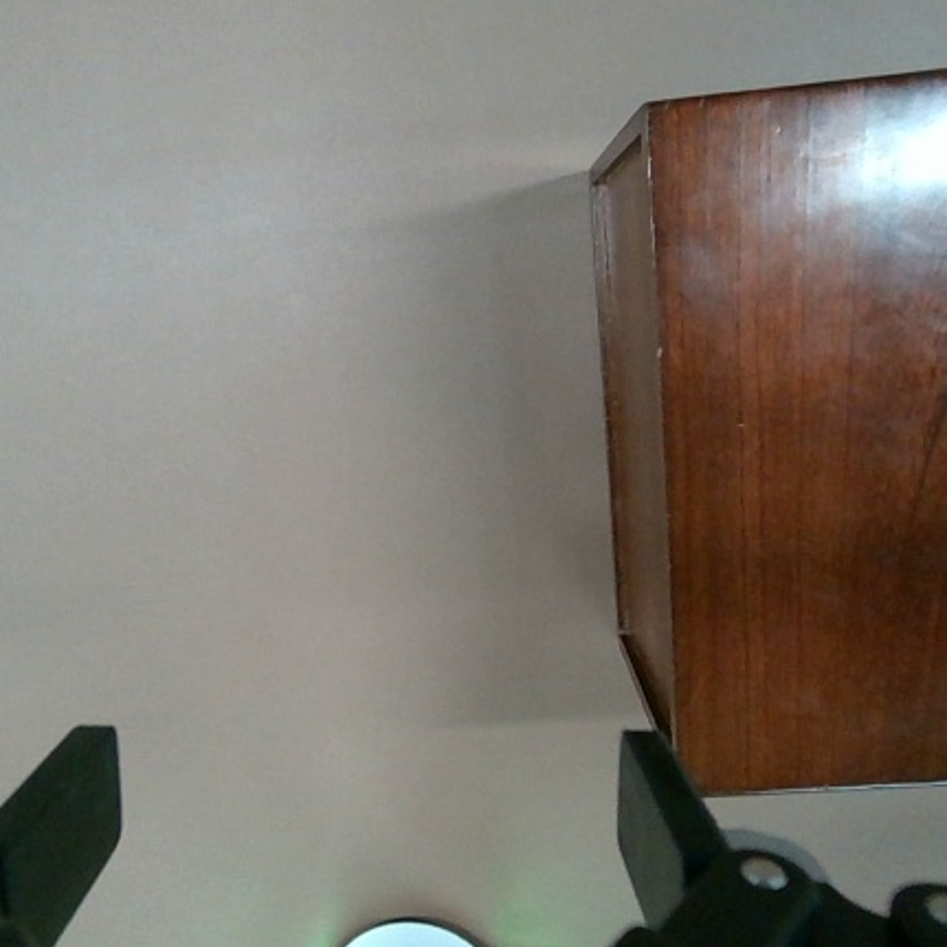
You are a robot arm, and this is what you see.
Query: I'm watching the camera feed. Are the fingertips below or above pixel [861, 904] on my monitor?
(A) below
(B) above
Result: B
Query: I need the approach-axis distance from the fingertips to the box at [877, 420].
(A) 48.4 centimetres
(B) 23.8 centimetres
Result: B
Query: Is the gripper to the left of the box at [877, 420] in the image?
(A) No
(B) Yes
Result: B
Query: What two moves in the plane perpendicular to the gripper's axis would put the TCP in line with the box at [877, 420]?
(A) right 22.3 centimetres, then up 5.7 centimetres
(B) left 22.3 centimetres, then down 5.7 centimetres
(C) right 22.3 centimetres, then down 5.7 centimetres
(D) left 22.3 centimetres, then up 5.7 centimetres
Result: A
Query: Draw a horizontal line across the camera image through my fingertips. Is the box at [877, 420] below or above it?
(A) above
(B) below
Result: A
